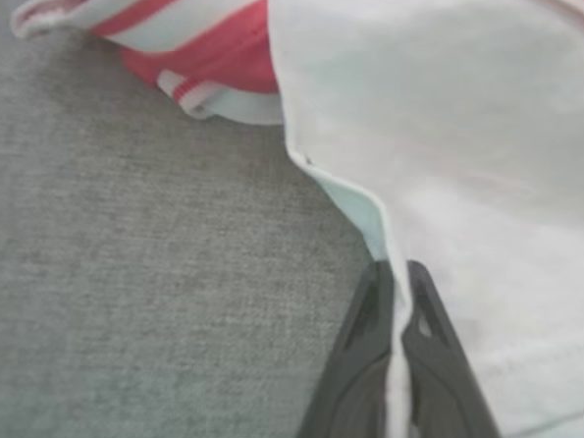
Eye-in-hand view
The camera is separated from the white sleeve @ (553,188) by 10 cm.
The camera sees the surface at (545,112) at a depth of 10 cm.
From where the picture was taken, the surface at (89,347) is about 10 cm away.
